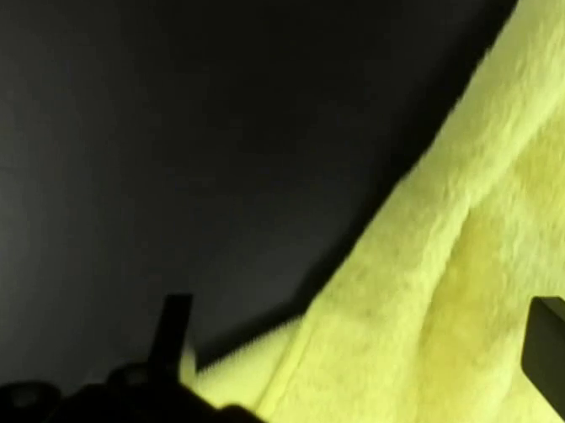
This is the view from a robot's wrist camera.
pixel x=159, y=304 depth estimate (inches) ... 9.6
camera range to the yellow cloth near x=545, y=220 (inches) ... 8.9
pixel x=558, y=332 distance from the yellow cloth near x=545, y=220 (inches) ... 3.5
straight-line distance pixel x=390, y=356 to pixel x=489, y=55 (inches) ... 4.6
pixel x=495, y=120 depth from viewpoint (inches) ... 8.5
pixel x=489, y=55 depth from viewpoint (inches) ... 8.4
